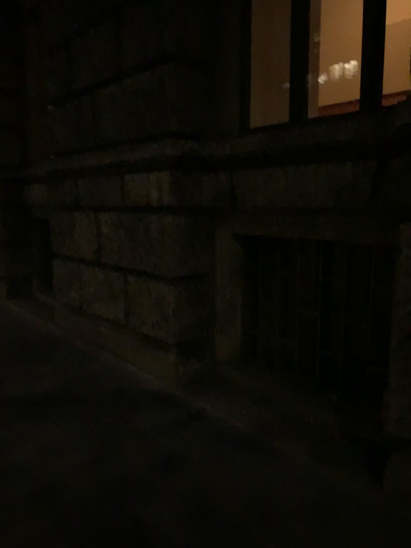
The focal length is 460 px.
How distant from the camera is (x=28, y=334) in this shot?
4840 mm

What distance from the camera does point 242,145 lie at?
297 cm

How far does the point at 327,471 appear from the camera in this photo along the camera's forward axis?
233 cm

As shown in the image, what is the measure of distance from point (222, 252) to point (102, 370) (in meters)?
1.43

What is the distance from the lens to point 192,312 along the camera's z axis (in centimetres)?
347

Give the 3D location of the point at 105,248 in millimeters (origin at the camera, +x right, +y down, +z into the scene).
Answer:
(-887, -175, 4070)

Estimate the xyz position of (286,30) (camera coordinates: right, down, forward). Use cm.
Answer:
(73, -212, 407)

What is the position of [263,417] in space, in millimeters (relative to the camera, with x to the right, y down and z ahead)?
(367, 936, 2865)

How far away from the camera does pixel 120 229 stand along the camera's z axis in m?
3.83

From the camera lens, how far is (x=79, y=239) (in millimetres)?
4484

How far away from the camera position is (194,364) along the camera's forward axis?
11.5 ft

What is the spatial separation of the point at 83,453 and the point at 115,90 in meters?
2.69

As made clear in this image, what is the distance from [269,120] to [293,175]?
1.47 meters

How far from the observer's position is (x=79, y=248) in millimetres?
4504

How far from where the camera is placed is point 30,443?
2711 mm
